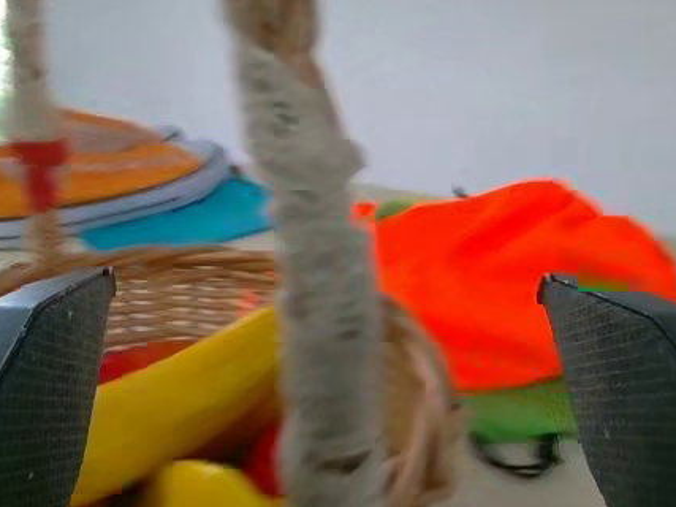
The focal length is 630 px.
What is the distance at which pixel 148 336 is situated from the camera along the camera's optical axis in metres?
0.280

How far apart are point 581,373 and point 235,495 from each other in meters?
0.133

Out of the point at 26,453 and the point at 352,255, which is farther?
the point at 352,255

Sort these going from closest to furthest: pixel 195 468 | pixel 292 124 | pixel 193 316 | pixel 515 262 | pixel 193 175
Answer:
pixel 292 124 < pixel 195 468 < pixel 193 316 < pixel 515 262 < pixel 193 175

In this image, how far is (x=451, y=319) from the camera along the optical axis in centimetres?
36.7

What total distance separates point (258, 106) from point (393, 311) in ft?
0.494

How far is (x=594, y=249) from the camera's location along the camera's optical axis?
1.285ft

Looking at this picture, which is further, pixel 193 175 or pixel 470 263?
pixel 193 175

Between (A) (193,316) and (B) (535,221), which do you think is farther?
(B) (535,221)

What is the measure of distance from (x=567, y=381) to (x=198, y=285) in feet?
0.678

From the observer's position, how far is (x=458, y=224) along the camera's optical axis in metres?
0.424

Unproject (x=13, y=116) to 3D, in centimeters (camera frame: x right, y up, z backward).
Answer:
(-11.7, 5.0, -21.4)

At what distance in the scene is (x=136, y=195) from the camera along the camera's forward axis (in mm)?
584

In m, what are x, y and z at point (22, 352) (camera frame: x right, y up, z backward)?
(-0.035, -0.011, -0.065)

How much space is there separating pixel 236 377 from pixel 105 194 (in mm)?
394

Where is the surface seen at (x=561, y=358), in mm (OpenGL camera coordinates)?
(34, -16, -101)

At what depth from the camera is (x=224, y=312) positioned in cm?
28.5

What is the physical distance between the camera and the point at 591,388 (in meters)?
0.091

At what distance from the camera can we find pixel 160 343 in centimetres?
28.2

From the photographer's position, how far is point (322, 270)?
0.344 ft

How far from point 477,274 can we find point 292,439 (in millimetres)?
306

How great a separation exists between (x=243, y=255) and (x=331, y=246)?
179 mm

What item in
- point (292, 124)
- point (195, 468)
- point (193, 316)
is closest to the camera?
point (292, 124)
